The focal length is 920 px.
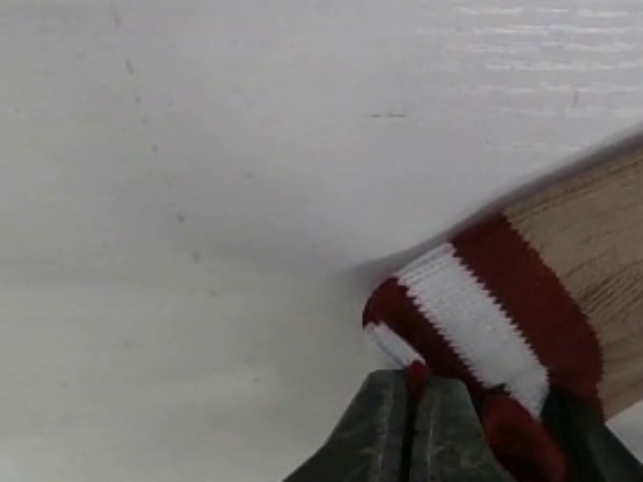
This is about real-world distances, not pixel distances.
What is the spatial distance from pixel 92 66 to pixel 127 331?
0.051 metres

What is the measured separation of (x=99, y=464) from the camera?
0.182 metres

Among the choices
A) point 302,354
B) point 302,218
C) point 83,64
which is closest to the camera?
point 83,64

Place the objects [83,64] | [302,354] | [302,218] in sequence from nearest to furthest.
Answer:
[83,64], [302,218], [302,354]

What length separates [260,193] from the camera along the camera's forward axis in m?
0.137

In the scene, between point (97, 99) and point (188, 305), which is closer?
point (97, 99)

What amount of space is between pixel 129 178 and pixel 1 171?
16 millimetres

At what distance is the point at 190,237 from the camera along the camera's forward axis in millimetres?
141

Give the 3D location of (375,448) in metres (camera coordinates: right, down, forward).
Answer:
(0.006, 0.024, 0.106)

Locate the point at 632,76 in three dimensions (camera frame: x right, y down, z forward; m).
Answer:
(0.045, -0.024, 0.129)

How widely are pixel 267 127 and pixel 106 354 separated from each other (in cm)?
5.4

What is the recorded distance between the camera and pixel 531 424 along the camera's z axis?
0.160 meters

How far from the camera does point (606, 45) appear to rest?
0.125m

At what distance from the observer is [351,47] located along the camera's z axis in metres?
0.120

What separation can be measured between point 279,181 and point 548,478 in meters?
0.070

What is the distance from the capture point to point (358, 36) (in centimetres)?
11.9

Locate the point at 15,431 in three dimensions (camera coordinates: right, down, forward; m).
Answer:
(-0.054, 0.034, 0.170)

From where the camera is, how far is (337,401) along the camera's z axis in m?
0.178

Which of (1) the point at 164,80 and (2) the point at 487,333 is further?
(2) the point at 487,333

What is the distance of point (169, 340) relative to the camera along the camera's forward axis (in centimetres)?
15.8

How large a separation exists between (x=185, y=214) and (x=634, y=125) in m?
0.069

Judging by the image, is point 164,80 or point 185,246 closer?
point 164,80

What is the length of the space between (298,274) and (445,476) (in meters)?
0.060
